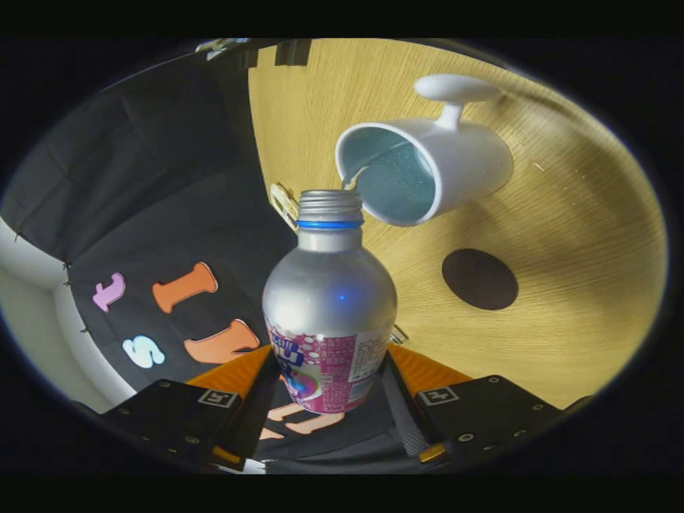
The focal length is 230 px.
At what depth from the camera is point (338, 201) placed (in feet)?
0.292

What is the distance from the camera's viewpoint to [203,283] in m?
0.661

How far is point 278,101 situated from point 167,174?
587 mm

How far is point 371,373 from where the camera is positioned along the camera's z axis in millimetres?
113

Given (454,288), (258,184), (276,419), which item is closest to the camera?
(454,288)

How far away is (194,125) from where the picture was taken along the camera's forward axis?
0.495m

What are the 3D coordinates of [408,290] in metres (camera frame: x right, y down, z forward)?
(0.093, 0.053, 0.312)

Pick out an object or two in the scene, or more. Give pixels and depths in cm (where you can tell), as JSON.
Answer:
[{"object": "wooden table", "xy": [572, 235]}, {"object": "thin pale stream", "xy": [355, 178]}, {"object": "silver bottle", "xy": [328, 299], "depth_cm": 8.8}, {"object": "round dark coaster", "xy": [479, 278], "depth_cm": 18.6}, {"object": "white mug", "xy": [429, 167]}]

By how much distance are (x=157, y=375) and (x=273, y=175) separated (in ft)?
2.755

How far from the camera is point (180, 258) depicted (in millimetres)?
656

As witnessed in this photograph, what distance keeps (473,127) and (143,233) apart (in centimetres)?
94.2

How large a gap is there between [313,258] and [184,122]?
741 millimetres

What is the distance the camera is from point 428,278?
0.843ft

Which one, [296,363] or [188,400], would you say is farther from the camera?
[296,363]

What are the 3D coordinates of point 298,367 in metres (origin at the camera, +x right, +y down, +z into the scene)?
(-0.020, 0.062, 0.100)

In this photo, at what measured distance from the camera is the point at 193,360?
58.0 cm

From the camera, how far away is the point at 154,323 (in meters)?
0.570

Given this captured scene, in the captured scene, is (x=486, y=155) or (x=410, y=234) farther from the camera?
(x=410, y=234)
